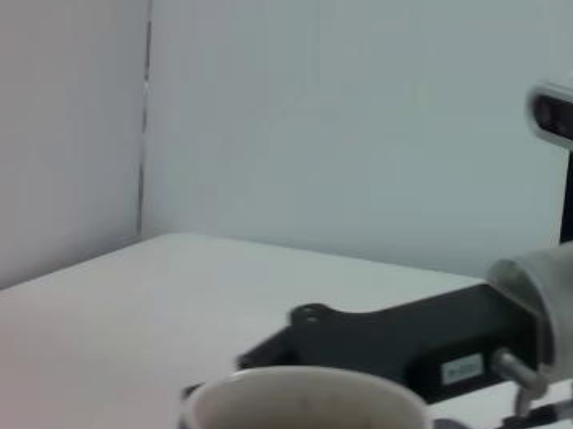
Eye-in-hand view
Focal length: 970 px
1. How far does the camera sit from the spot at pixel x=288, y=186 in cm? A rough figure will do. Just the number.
94
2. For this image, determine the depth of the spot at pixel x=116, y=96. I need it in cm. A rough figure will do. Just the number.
90
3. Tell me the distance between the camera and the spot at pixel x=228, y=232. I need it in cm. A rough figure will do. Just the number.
97
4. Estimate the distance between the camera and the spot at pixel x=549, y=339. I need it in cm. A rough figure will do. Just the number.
39
